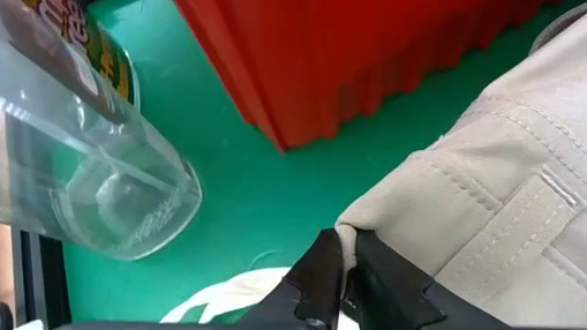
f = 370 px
For the point at (80, 241) and the point at (321, 164), which is farther from the camera?

the point at (321, 164)

please estimate depth for the point at (58, 323)
In m, please. No need to be exact.

0.23 m

How much more remote from the camera is the point at (157, 306) than the point at (85, 184) (m)? No need to be exact.

0.04 m

How much distance separates the camera from the point at (0, 262) (m)? No need to be exact.

0.26 m

How distant is the point at (157, 306) from the point at (0, 262) (m)? No need to be exact.

0.12 m

Checking: how far is the point at (489, 38) from my camera right now (m)? No need to be exact.

0.26 m

